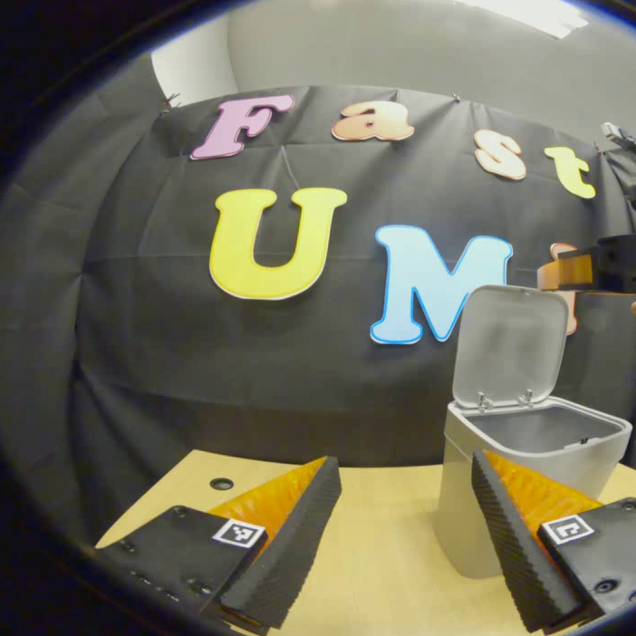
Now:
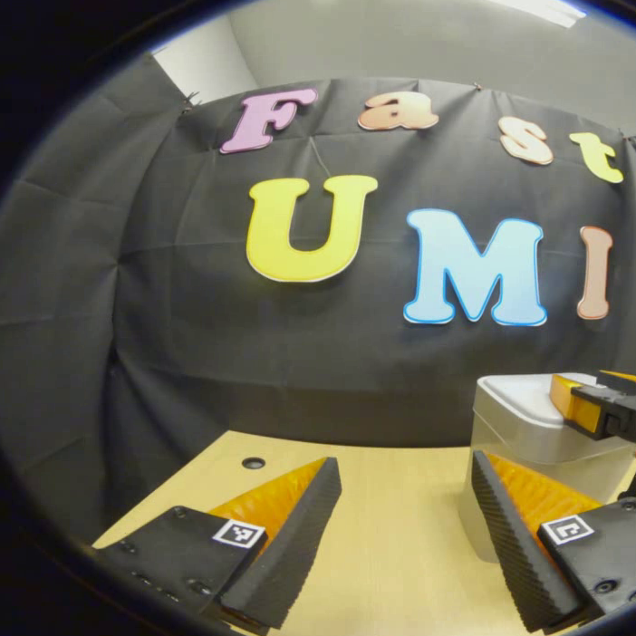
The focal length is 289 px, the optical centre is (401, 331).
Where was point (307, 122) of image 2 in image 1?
[280, 130]
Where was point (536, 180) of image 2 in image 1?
[508, 196]
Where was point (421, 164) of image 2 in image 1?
[393, 178]
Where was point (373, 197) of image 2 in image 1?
[342, 212]
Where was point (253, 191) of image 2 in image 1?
[219, 201]
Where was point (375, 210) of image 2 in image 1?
[343, 225]
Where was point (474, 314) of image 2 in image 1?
[442, 334]
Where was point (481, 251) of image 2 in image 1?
[450, 269]
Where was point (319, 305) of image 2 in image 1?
[283, 323]
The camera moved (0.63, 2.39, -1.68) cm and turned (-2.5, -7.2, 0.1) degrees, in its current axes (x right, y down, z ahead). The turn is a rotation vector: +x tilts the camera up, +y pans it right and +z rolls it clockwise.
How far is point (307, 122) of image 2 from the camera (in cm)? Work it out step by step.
Same point in image 1: (280, 130)
Lens distortion: too large to triangulate
Estimated depth ≈ 63.8 cm
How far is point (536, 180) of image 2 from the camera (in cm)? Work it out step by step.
Same point in image 1: (508, 196)
Lens distortion: too large to triangulate
Estimated depth ≈ 69.0 cm
